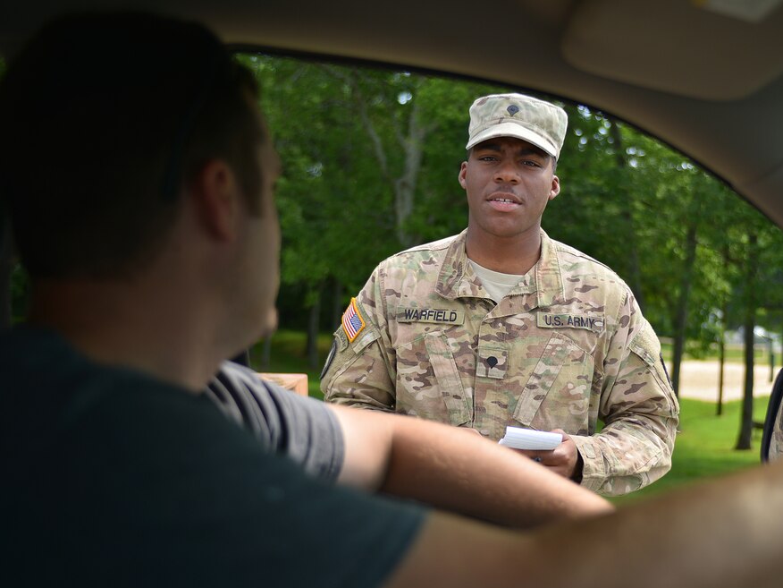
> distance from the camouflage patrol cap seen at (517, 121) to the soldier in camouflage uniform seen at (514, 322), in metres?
0.397
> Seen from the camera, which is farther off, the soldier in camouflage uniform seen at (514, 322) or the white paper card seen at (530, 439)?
soldier in camouflage uniform
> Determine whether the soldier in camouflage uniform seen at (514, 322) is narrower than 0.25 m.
no
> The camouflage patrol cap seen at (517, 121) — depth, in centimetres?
277.1
